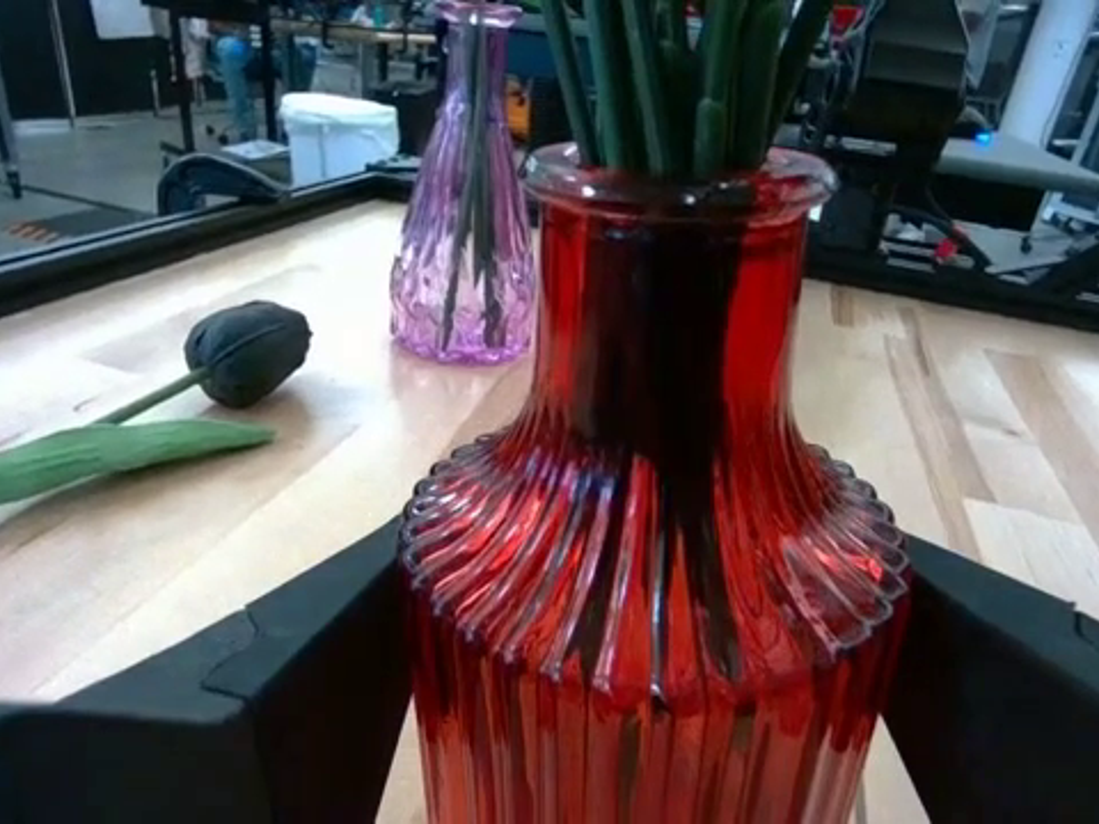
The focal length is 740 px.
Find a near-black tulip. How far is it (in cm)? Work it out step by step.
Location: (248, 349)
Edge pixels: (200, 375), (307, 322)
Size in pixels = √((307 - 200)² + (375 - 322)²) = 119 px
Actual size ≈ 4.3 cm
Distance from the camera = focal length · actual size / size in pixels = 740 · 4.3 / 119 = 26.7 cm
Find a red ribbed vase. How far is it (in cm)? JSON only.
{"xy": [655, 550], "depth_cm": 7.0}
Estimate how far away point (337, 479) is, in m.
0.241
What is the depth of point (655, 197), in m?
0.063
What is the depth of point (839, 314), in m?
0.462
